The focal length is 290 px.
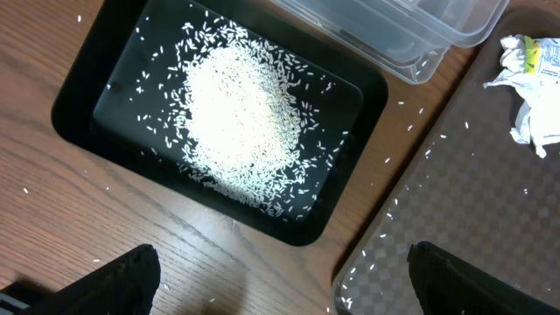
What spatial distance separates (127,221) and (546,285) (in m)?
0.482

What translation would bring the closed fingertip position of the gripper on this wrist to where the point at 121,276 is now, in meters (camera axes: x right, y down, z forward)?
(-0.042, -0.002, -0.020)

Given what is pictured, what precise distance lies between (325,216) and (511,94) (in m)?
0.255

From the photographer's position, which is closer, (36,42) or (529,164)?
(36,42)

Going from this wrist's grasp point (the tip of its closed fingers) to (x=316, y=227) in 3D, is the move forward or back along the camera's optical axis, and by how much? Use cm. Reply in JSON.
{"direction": "forward", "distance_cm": 19.9}

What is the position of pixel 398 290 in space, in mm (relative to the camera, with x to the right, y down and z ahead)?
(132, 149, 319)

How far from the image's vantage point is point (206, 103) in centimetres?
29.5

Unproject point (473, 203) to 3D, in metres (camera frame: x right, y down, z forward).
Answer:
(0.219, 0.052, 0.321)

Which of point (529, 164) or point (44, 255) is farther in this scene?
point (529, 164)

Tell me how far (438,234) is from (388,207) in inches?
2.68

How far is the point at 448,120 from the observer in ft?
1.035

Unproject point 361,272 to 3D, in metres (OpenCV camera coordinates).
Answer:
(0.089, 0.128, 0.315)

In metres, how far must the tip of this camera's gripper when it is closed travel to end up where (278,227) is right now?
0.211

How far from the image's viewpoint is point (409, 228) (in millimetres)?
317

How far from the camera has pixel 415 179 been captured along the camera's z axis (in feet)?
1.033

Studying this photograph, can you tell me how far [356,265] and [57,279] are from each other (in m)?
0.319

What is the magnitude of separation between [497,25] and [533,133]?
0.127 metres

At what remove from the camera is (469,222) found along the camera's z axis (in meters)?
0.322

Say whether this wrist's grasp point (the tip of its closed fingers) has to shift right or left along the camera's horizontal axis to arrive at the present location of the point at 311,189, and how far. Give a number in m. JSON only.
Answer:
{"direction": "right", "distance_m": 0.033}

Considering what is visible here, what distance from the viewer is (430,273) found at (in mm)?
80

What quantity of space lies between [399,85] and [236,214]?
0.740 feet

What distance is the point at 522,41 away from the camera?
30.5 cm

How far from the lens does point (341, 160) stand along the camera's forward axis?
30.6cm

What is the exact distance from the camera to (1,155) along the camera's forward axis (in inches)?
11.24
